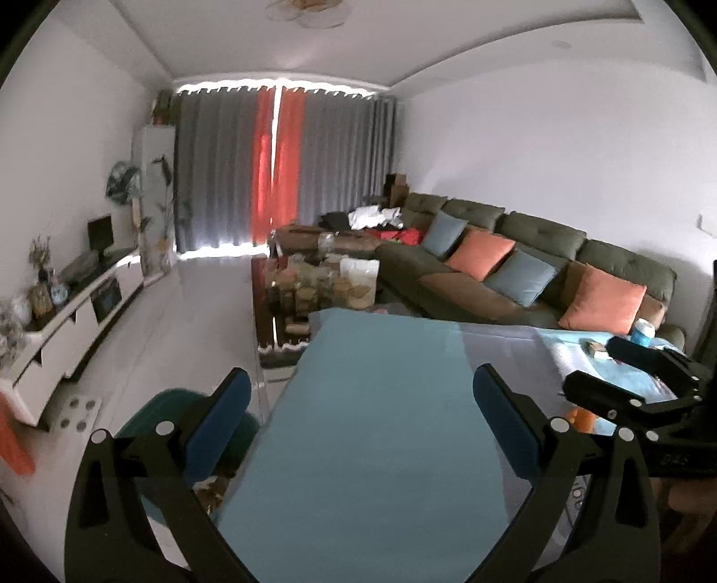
In camera coordinates, pixel (157, 171) has a depth of 7.5 ft.
The depth of pixel (307, 55) is 7.0 ft.
The camera's distance to pixel (419, 271) comes out to 6.3 ft.
The distance between the lens and pixel (256, 141) is 10.0 ft.
Judging by eye, pixel (416, 108) is 10.3 ft from the camera.
For pixel (222, 400) versus pixel (450, 183), the deeper object is pixel (450, 183).
